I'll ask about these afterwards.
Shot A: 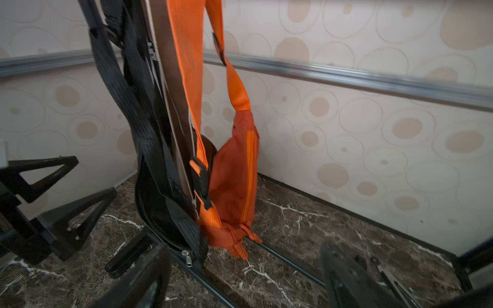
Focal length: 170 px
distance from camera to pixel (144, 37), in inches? about 8.2 in
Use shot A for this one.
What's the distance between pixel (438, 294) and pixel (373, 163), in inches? about 13.5 in
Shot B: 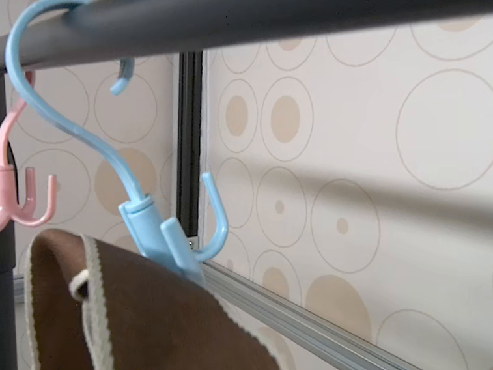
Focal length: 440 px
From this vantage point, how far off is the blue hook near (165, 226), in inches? about 5.4 in
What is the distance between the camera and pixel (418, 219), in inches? about 17.1 in
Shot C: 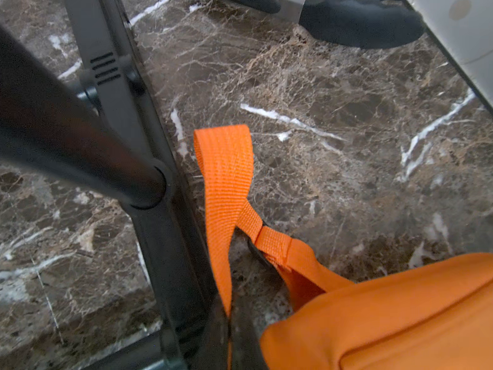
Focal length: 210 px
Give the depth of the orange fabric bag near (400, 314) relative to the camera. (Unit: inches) about 3.5 in
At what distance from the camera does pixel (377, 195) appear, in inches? about 6.4 in
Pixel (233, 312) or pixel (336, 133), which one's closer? pixel (233, 312)
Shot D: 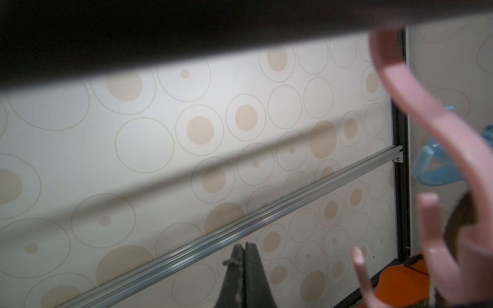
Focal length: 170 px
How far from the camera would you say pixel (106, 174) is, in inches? about 12.9 in
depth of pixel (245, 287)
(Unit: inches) about 2.6 in
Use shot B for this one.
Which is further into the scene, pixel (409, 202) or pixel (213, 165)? pixel (213, 165)
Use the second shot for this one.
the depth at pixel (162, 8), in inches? about 4.1 in
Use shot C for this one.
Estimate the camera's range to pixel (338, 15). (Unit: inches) about 6.6 in
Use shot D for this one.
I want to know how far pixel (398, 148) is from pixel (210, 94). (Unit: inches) about 25.9 in
